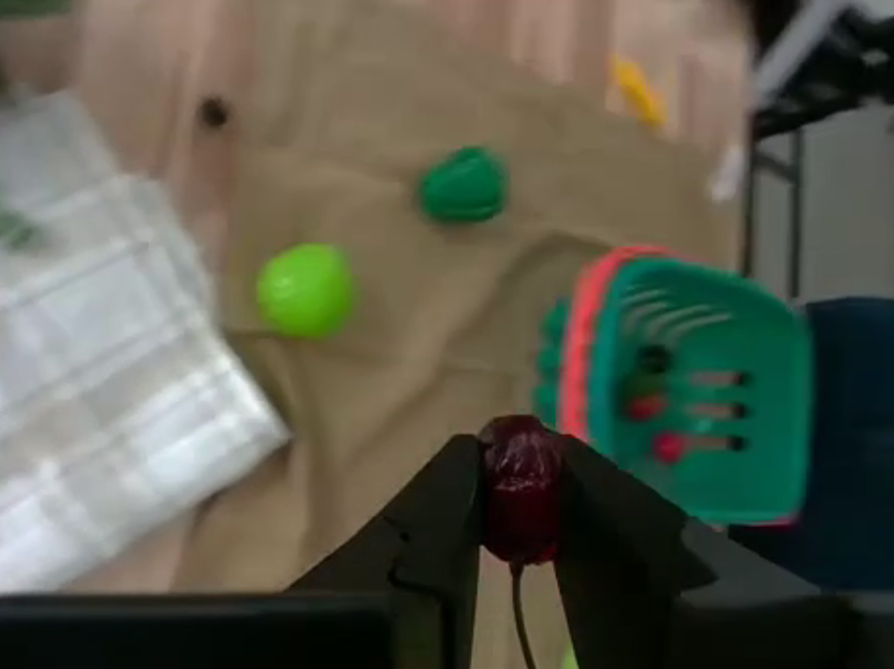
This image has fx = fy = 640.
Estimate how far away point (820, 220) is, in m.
2.32
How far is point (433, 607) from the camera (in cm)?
5.2
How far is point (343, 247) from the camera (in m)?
0.38
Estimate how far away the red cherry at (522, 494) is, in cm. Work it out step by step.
Real size ≈ 2.3 cm
Opposite edges: (520, 415), (525, 564)
Size in pixels = √((525 - 520)² + (564 - 415)²) = 149 px
Depth = focal length · real size / size in pixels = 640 · 2.3 / 149 = 9.9 cm
